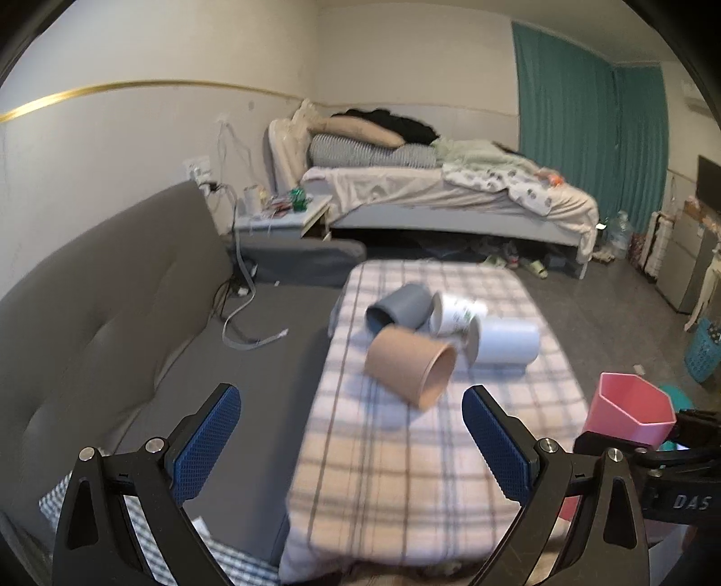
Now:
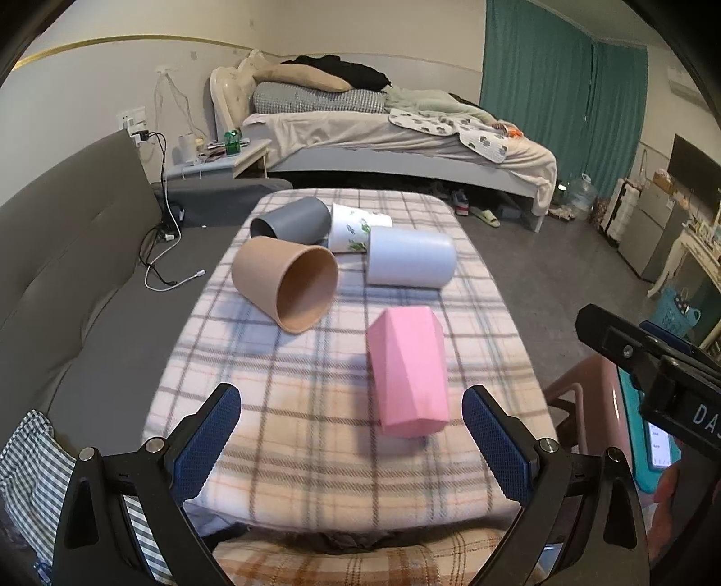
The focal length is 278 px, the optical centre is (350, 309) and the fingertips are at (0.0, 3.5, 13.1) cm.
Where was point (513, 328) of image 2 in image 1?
[578, 394]
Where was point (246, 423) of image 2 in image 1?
[394, 486]
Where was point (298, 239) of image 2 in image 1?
[411, 323]
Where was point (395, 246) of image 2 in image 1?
[498, 336]
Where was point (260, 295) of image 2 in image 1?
[401, 383]
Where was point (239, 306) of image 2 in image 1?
[367, 385]
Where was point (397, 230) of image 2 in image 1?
[493, 317]
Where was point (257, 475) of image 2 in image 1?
[407, 524]
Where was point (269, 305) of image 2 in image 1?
[411, 391]
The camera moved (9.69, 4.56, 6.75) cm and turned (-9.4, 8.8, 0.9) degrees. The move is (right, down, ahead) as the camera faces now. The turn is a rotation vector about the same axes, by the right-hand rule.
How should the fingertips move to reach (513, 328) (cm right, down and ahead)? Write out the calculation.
Match in image 1: (578, 394)
Lens distortion: too large to triangulate
Depth by eye ≈ 29.5 cm
Right of the camera ≈ 19.8 cm
Down from the camera ≈ 2.3 cm
From the fingertips = (right, down, depth) − fingertips = (19.8, 2.3, 29.5) − (0.0, 3.5, 13.1) = (19.8, -1.2, 16.4) cm
Between the fingers? no
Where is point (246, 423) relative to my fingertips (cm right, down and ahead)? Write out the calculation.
Match in image 1: (394, 486)
Lens distortion: too large to triangulate
Depth by eye ≈ 21.1 cm
Right of the camera ≈ -8.9 cm
Down from the camera ≈ 9.8 cm
From the fingertips = (right, down, depth) − fingertips = (-8.9, 9.8, 21.1) − (0.0, 3.5, 13.1) = (-8.9, 6.3, 8.0) cm
Between the fingers? no
